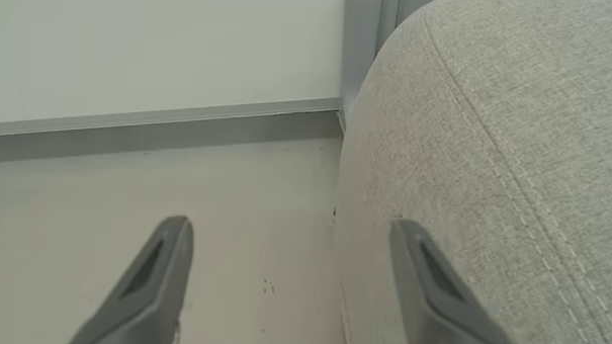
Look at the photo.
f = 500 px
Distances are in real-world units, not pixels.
Distance (pixel (213, 30), pixel (231, 253))	257mm
range pixel (87, 61) to pixel (309, 20)	266mm
deeper object, pixel (213, 30) vs pixel (350, 196)	pixel (213, 30)
which nearer pixel (95, 278) vs pixel (311, 108)	pixel (95, 278)
true distance pixel (311, 108) to pixel (350, 196)	372mm
pixel (87, 61) distance from lens	577mm
